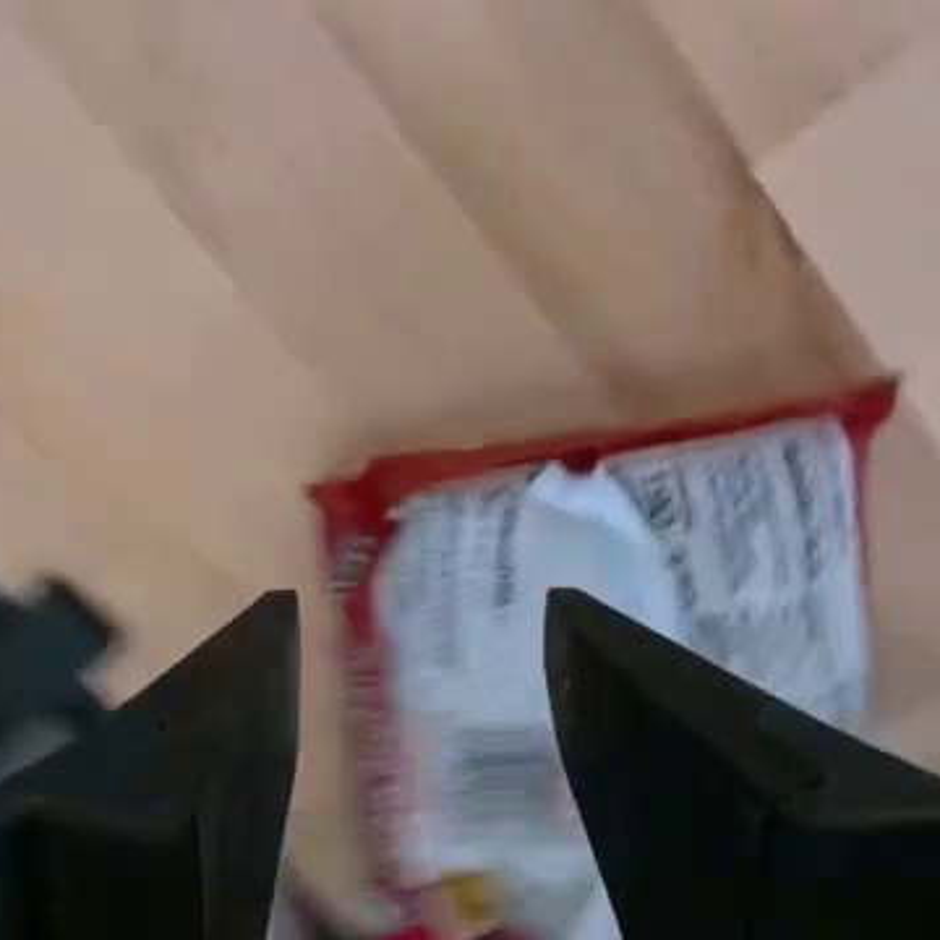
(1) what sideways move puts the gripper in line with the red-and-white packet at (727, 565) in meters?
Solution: 0.061 metres to the right
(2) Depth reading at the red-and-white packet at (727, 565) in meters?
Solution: 0.160 metres
